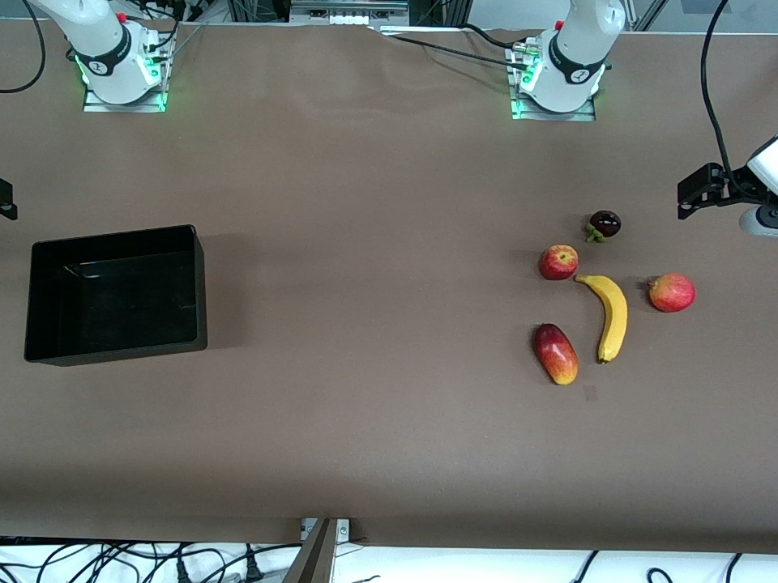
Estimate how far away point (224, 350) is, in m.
1.07
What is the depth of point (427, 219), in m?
1.17
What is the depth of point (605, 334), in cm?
107.0
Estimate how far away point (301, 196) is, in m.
1.19
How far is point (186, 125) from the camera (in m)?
1.24
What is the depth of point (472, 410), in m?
1.03
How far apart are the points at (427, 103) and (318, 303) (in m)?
0.56
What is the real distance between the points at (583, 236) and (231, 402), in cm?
82.5
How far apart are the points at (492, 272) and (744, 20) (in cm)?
227.0
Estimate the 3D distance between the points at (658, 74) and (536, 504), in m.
1.06
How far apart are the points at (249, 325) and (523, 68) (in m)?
0.89
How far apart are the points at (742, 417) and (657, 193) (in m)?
0.50
